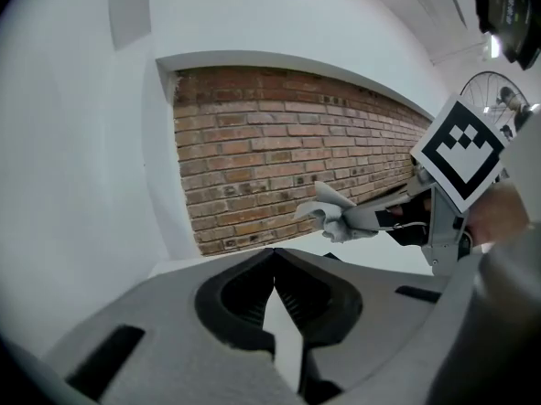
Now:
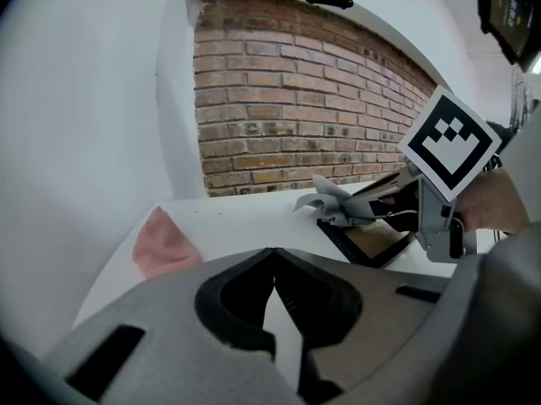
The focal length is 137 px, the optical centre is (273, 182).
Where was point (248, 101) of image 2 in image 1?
[224, 168]
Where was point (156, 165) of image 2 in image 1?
[155, 235]
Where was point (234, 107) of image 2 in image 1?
[213, 174]
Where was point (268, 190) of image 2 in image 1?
[251, 240]
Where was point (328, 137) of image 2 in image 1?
[298, 186]
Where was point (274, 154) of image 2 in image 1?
[252, 209]
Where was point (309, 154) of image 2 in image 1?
[284, 203]
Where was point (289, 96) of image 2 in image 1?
[259, 158]
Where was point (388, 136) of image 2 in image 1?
[359, 170]
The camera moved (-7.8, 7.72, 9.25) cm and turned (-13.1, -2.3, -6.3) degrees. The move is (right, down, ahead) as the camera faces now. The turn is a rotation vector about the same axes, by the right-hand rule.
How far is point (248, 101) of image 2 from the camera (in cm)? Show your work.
Match in image 1: (224, 168)
Lens distortion: too large to triangulate
Depth: about 42.3 cm
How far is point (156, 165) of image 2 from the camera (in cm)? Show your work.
Match in image 1: (155, 235)
Lens distortion: too large to triangulate
Depth: about 24.5 cm
